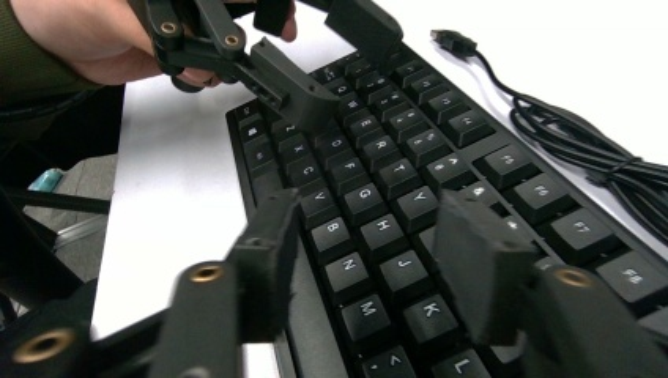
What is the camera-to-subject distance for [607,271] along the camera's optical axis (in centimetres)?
10.5

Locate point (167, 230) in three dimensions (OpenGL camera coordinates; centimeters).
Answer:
(-9.5, -2.4, -19.5)

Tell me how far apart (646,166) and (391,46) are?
0.123 m

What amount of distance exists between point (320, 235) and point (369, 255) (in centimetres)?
2.3

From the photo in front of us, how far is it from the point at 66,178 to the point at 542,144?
180.1 centimetres

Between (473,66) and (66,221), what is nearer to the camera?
(473,66)

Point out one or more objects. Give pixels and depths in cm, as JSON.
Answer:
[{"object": "G-H-J keys", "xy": [382, 229], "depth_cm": 13.8}]

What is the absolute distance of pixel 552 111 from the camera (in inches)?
6.49

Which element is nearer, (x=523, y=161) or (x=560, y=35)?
(x=523, y=161)

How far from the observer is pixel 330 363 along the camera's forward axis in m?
0.114

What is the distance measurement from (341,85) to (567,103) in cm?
12.5

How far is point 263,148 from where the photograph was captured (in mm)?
193

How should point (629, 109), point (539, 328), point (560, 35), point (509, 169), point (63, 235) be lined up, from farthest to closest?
point (63, 235), point (560, 35), point (629, 109), point (509, 169), point (539, 328)

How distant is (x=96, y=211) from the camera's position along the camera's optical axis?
3.838 ft

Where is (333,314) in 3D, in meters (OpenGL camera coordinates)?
(0.000, -0.047, -0.127)

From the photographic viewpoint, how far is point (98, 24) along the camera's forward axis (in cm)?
18.0

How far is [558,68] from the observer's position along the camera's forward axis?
0.660 ft

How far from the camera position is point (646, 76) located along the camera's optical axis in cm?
18.0
